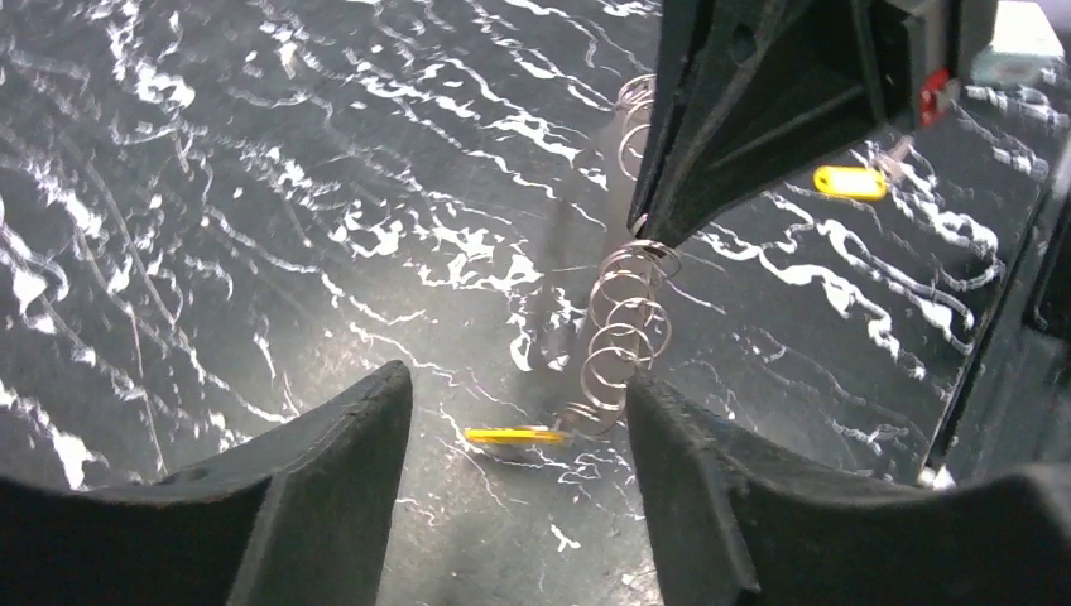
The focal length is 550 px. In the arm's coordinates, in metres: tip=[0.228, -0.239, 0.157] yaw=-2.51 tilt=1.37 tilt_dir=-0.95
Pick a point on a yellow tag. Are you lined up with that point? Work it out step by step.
Yellow tag: at (845, 182)
Going straight down, the gripper lands at: (499, 476)
Offset right in the image ~ 0.233 m
Offset up in the image ~ 0.199 m
Image right, in the arm's axes = (cos(yaw), sin(yaw)) = (cos(-2.51), sin(-2.51)) = (-0.807, -0.590)
Image up, in the arm's axes = (-sin(yaw), cos(yaw)) = (0.590, -0.807)
Move = offset right * image right + offset up * image up = 0.233 * (-0.807, -0.590) + 0.199 * (0.590, -0.807) = (-0.071, -0.298) m
Goal = tip + move = (0.228, -0.239) + (-0.071, -0.298) = (0.157, -0.537) m
Length of the move = sqrt((-0.071)**2 + (-0.298)**2) = 0.306 m
Lined up (within 0.02 m)? 0.306 >= 0.02, so no
